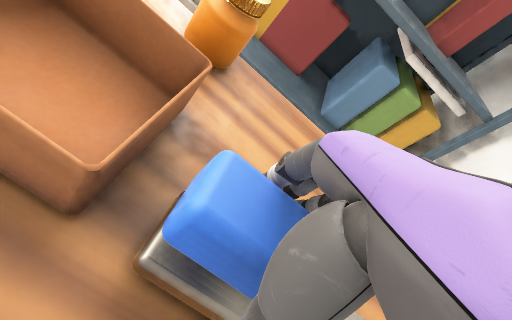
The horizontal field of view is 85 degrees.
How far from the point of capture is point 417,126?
0.984 m

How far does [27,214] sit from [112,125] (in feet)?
0.266

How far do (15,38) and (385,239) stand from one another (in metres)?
0.264

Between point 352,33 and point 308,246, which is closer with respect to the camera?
point 308,246

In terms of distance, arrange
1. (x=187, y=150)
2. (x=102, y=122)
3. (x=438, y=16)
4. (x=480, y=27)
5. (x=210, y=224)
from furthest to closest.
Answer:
(x=438, y=16)
(x=480, y=27)
(x=187, y=150)
(x=102, y=122)
(x=210, y=224)

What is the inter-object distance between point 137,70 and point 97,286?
17.9cm

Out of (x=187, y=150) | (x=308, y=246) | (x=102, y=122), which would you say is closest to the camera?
(x=308, y=246)

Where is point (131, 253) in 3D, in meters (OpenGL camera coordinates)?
(-0.079, -0.059, -0.178)

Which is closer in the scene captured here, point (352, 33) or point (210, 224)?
point (210, 224)

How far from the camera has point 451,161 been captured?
97.5 cm

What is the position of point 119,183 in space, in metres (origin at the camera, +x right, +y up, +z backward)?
(-0.095, -0.016, -0.196)

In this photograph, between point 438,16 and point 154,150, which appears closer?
point 154,150

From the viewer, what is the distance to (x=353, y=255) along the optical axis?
7.7 centimetres

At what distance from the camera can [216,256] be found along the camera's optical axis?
131mm

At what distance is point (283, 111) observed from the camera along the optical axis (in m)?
0.378

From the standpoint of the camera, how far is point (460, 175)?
0.069 m

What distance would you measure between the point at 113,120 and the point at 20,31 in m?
0.090

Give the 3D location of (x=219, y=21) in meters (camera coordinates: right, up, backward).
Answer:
(-0.037, 0.141, -0.286)

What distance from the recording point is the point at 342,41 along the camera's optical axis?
121.2cm

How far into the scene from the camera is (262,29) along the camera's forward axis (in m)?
1.052

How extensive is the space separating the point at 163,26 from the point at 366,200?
0.691 ft

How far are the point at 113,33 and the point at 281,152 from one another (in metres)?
0.201

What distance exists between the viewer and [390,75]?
35.77 inches
